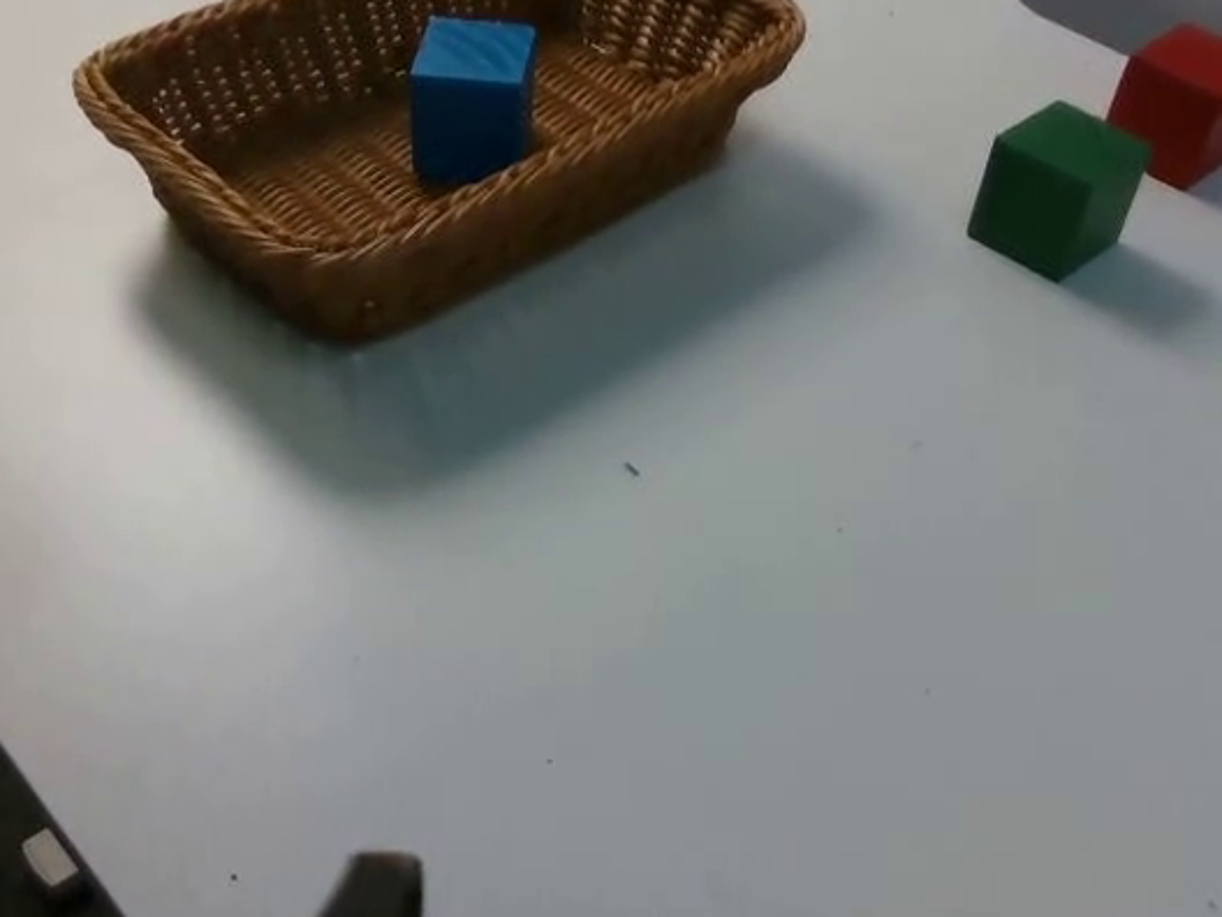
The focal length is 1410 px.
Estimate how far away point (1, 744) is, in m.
0.459
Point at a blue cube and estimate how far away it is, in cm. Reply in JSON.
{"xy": [470, 93], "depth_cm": 61.9}
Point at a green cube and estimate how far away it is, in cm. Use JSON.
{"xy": [1058, 186], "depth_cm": 60.5}
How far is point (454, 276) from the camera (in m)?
0.596
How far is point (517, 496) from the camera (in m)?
0.538
